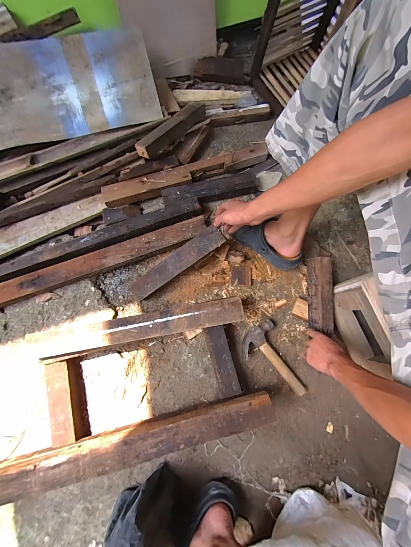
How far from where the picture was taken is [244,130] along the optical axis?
84.2 cm

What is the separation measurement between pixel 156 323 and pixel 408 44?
2.039 feet

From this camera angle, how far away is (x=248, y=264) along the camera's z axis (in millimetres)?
718

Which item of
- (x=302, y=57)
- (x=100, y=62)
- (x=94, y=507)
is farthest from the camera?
(x=302, y=57)

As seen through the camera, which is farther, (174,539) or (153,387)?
(153,387)

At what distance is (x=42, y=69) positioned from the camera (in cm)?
68.6

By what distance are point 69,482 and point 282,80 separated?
1379mm

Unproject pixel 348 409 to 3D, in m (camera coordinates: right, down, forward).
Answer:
(0.411, 0.393, 0.656)

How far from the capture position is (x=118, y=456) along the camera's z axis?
51.4 cm

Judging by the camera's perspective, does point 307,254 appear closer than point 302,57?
Yes

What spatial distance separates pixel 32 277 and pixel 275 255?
0.714m

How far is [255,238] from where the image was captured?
0.664 meters

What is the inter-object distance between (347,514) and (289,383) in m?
0.280

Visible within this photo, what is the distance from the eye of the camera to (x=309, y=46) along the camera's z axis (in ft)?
2.838

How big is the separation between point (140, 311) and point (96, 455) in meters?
0.356

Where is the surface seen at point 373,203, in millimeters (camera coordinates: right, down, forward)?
(275, -115, 373)

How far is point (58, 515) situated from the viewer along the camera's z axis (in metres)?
0.575

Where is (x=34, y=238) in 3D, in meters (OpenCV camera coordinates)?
(-0.531, -0.110, 0.709)

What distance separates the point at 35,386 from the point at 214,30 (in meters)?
1.334

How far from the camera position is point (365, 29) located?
0.283 metres

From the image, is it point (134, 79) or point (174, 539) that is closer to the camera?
point (174, 539)

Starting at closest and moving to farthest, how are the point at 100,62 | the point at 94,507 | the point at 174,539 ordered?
the point at 174,539 < the point at 94,507 < the point at 100,62

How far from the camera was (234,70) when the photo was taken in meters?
0.838
